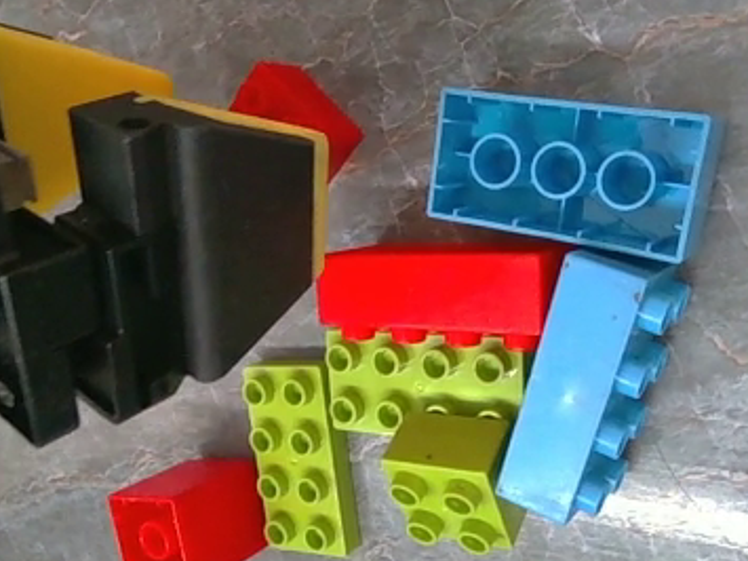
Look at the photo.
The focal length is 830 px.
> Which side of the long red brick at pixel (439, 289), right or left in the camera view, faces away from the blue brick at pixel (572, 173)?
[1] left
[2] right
[1]
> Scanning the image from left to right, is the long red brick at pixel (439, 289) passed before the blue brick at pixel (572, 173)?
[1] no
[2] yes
[2]
